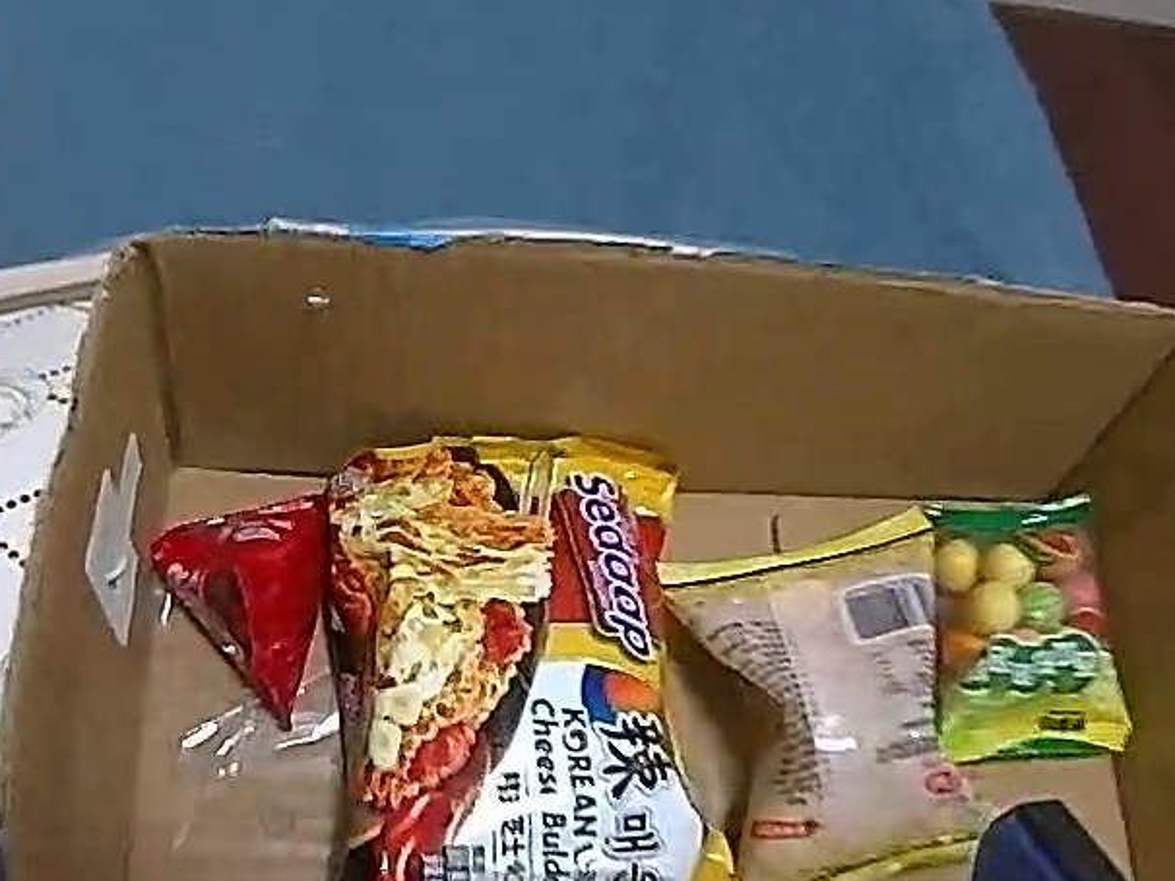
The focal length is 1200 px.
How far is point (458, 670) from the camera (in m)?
0.307
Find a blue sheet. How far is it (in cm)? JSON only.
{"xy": [454, 20], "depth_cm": 99.1}
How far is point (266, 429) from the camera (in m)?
0.355
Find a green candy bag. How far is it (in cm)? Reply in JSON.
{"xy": [1026, 631], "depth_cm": 34.4}
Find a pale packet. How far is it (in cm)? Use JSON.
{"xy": [832, 718], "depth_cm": 30.1}
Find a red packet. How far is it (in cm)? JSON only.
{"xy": [251, 592], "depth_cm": 31.9}
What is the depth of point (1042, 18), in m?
1.803
